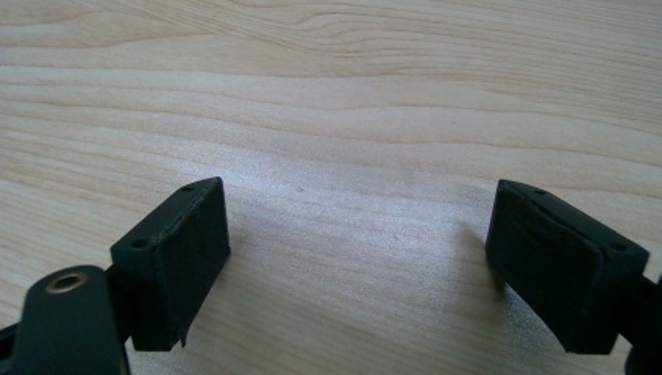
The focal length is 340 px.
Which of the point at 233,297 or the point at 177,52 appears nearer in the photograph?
the point at 233,297

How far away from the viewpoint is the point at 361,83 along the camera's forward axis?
133 mm

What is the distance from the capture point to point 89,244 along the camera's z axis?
103 mm

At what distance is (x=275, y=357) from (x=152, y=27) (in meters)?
0.14

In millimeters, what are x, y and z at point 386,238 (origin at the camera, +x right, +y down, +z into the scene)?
(18, 15, 105)

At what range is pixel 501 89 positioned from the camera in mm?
132

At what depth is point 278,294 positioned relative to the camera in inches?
3.81

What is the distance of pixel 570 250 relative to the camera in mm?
65

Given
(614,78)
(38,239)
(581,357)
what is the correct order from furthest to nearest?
(614,78) > (38,239) > (581,357)

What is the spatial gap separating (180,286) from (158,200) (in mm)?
52

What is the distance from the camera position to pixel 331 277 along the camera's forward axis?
9.9 cm

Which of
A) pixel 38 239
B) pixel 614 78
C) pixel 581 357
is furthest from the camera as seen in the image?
pixel 614 78

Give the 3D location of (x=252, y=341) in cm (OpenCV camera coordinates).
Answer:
(-2.1, 4.1, 9.1)

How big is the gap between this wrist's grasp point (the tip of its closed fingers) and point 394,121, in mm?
38

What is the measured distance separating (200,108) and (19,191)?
0.06 metres

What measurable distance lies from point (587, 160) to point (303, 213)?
0.10 m

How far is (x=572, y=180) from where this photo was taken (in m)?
0.11

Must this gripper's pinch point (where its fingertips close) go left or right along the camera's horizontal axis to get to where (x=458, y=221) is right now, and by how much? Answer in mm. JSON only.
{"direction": "right", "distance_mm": 32}

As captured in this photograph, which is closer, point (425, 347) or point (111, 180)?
point (425, 347)

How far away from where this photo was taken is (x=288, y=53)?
5.53 inches

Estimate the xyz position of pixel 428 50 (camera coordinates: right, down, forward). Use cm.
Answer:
(4.2, -5.8, 14.2)

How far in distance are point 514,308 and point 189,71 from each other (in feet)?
0.46

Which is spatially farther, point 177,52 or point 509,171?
point 177,52

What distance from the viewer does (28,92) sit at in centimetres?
13.0

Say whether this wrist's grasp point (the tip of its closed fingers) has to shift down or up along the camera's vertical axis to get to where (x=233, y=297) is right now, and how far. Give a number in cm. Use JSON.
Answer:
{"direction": "down", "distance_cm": 2.3}

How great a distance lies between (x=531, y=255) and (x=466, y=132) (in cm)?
5.9

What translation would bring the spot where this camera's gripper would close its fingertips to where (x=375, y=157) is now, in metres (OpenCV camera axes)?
(0.007, -0.019, 0.006)
